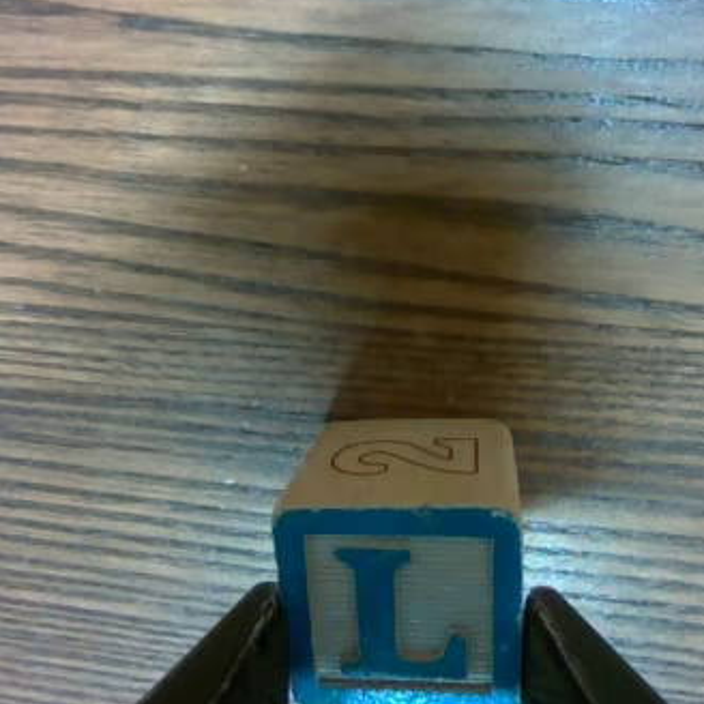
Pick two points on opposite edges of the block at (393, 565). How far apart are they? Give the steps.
True span ≈ 2.9 cm
Edges: (280, 565), (520, 565)
Span in the image = 520 − 280 = 240 px
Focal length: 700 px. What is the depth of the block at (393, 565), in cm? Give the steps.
Depth = focal length × true span ÷ span in the image = 700 × 2.9 ÷ 240 = 8.5 cm
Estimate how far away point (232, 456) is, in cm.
11.5
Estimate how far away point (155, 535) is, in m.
0.12
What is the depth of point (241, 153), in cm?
10.2
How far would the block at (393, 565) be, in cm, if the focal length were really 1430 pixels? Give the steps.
Depth = focal length × true span ÷ span in the image = 1430 × 2.9 ÷ 240 = 17.3 cm
